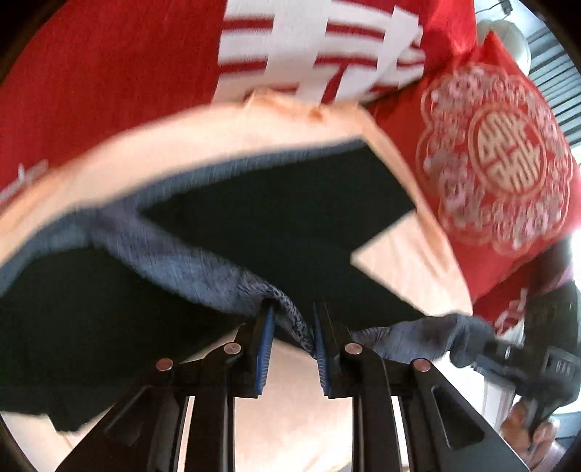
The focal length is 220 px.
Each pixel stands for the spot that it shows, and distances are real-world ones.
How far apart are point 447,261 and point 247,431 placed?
1.170 feet

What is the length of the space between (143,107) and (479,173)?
0.41m

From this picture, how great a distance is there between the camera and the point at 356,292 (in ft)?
0.76

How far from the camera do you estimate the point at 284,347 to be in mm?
195

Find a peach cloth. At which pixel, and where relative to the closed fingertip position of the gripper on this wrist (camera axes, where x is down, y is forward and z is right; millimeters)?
(189, 145), offset (-145, 78, -111)

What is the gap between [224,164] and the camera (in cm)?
22.1

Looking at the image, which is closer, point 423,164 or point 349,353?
point 349,353

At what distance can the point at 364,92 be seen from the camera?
27.8 cm

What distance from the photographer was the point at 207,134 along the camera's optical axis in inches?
8.51

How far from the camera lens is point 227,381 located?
60mm

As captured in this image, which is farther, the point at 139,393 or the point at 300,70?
the point at 300,70

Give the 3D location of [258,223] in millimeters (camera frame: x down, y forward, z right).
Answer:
(-23, 218, -33)

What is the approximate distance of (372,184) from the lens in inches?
11.19

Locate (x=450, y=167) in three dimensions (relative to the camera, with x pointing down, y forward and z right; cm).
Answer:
(-11.9, 25.8, 23.6)

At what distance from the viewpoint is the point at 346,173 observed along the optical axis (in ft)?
0.90

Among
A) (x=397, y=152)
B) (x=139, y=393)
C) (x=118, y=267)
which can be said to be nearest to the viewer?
(x=139, y=393)

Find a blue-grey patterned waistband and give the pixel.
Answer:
[203,276]

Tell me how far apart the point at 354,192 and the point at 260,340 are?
0.23m

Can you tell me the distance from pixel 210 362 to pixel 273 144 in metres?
0.24
